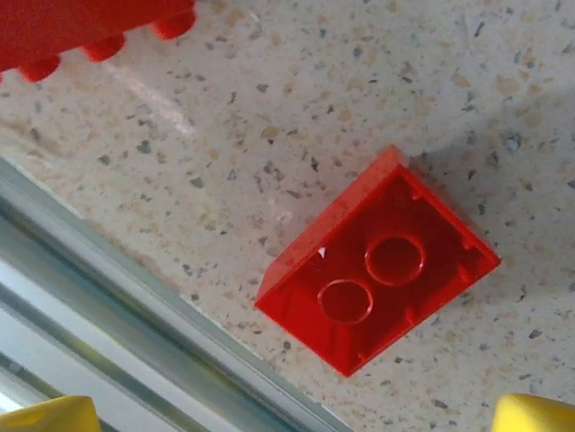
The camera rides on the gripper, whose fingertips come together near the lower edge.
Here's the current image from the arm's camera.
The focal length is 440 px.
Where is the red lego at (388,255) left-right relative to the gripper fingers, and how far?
right 0.8 in
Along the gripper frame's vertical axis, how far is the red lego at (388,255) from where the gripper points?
up 1.1 in
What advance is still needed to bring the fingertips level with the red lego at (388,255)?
0.9 in
